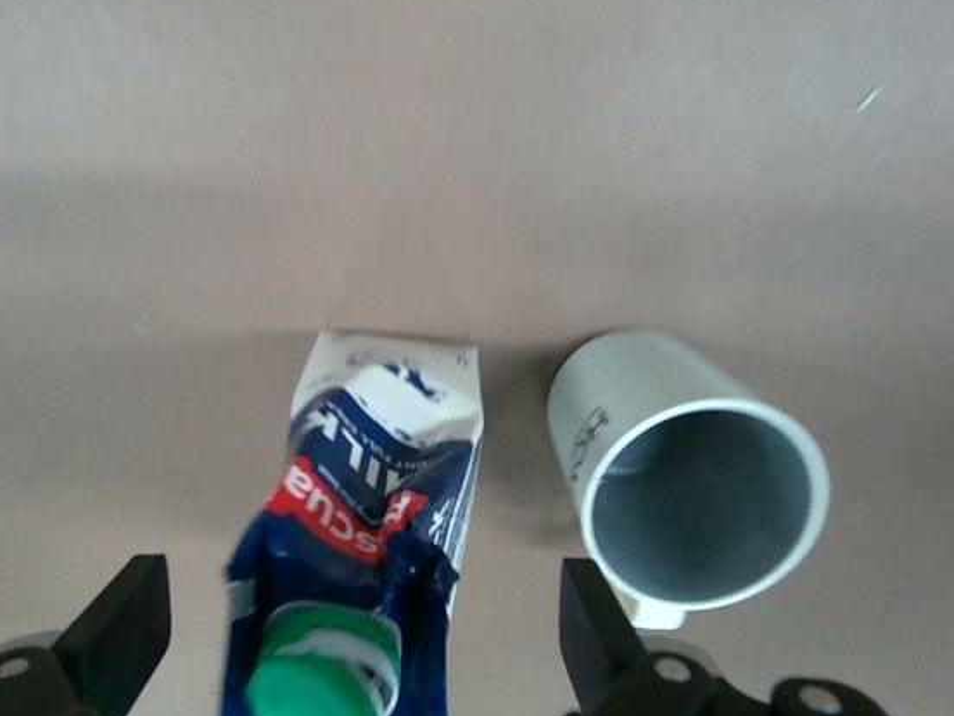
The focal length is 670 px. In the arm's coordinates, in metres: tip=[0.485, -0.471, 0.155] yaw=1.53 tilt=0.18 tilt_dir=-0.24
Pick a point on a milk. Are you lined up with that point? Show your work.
Milk: pixel (358, 547)
Spot straight below the gripper: (364, 598)
Gap right in the picture ≈ -0.002 m
Gap up in the picture ≈ 0.008 m
Picture right, in the arm's axes = (cos(yaw), sin(yaw)) = (cos(1.53), sin(1.53)) = (0.041, 0.999)
Picture up, in the arm's axes = (-sin(yaw), cos(yaw)) = (-0.999, 0.041)
Move = gap right × picture right + gap up × picture up = -0.002 × (0.041, 0.999) + 0.008 × (-0.999, 0.041) = (-0.008, -0.002) m
Goal = tip + move = (0.485, -0.471) + (-0.008, -0.002) = (0.477, -0.473) m
Length of the move = √((-0.008)² + (-0.002)²) = 0.008 m
Lined up (within 0.02 m)? 0.008 < 0.02, so yes
